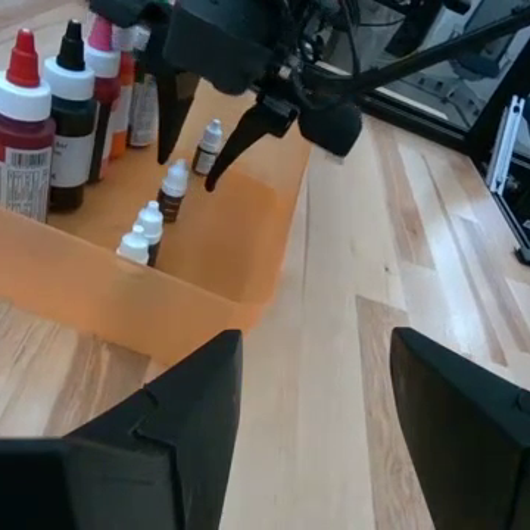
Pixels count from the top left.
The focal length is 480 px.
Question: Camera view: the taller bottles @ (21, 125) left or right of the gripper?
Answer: From what I can see, left.

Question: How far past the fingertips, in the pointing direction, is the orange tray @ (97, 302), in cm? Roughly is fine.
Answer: 13 centimeters from the fingertips.

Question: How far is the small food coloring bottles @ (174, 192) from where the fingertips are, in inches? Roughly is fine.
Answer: Looks like 10 inches.

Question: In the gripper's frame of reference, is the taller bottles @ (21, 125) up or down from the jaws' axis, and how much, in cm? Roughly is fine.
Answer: Move the gripper 4 centimeters up.

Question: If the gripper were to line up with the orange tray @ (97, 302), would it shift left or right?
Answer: The orange tray @ (97, 302)? left.

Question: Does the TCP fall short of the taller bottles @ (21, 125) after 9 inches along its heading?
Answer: nope

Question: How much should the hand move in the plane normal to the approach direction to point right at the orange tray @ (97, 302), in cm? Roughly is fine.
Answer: It's 10 centimeters left and 4 centimeters down.

